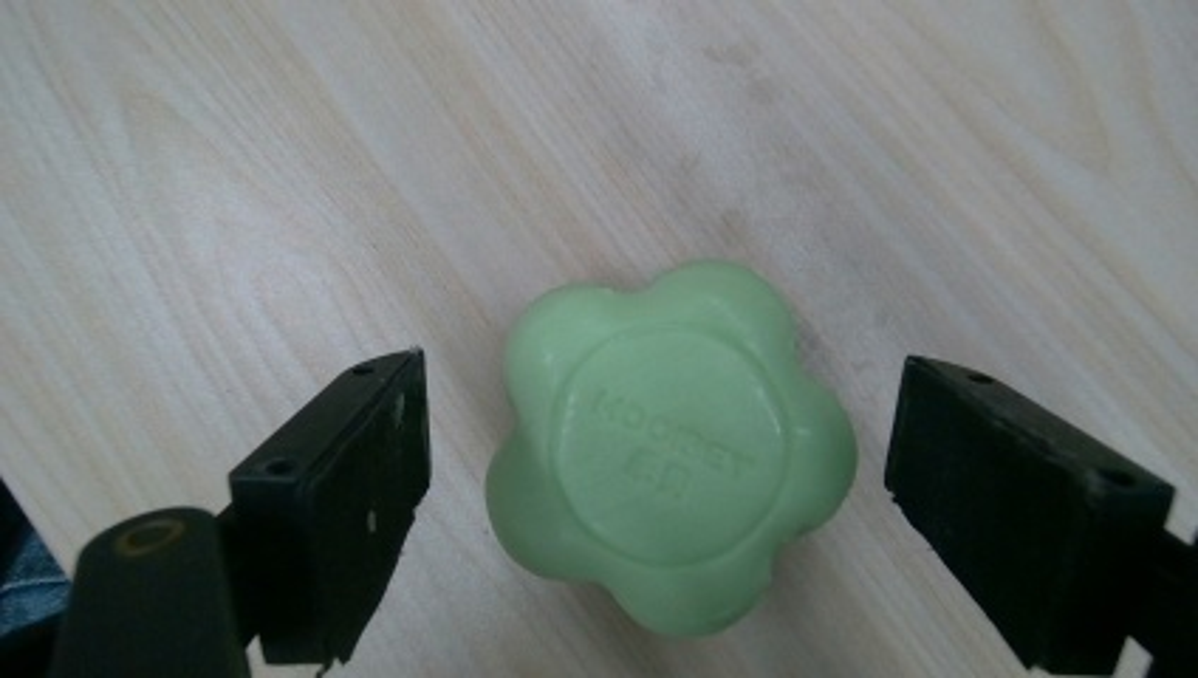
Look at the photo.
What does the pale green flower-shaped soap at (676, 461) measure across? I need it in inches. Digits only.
2.4
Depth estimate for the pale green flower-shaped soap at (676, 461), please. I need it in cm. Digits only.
9.9
